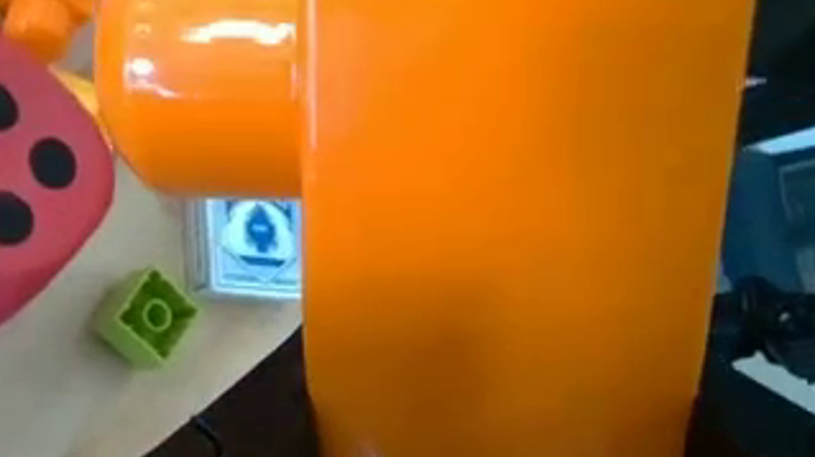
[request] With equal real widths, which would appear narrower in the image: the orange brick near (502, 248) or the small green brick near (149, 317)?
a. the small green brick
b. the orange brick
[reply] a
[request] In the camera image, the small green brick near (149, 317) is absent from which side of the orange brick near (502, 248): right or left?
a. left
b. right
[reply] b
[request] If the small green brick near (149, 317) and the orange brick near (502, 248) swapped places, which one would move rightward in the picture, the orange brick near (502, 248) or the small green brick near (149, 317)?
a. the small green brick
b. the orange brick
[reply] a
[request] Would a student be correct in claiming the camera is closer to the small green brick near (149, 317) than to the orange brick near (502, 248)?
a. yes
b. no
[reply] b
